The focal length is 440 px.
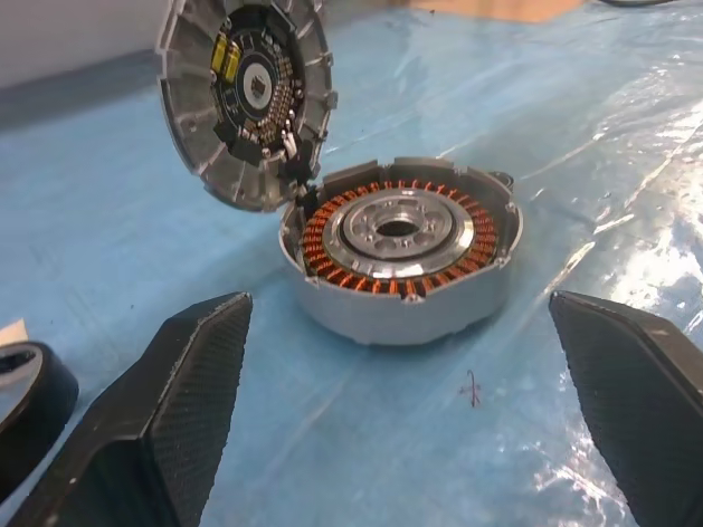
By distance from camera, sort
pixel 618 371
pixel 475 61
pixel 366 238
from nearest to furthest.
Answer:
pixel 618 371 → pixel 366 238 → pixel 475 61

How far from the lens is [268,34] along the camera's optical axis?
0.522 ft

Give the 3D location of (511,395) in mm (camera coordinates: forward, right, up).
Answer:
(146, 54, -44)

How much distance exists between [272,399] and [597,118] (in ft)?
0.95

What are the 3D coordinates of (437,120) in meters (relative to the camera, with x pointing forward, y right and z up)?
(0.326, 0.064, 0.107)

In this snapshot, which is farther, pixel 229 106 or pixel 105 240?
pixel 105 240

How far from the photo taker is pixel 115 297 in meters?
0.20

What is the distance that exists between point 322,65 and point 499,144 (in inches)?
5.91

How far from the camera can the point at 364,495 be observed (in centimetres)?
12.6

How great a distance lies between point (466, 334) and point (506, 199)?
0.06 meters

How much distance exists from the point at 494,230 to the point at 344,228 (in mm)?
60

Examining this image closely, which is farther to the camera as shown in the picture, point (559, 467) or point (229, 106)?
point (229, 106)

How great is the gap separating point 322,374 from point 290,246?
54 mm

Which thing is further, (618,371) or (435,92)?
(435,92)

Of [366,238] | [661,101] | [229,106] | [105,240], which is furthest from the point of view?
[661,101]

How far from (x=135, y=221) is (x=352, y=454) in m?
0.19

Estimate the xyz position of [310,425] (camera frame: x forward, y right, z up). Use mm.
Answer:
(145, -14, -54)

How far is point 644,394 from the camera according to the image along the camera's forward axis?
0.234 feet

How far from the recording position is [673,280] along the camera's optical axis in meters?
0.18

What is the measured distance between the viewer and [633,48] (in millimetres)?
411

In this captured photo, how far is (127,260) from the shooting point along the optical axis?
22.7 cm

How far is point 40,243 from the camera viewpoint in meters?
0.25

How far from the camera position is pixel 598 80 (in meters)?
0.36
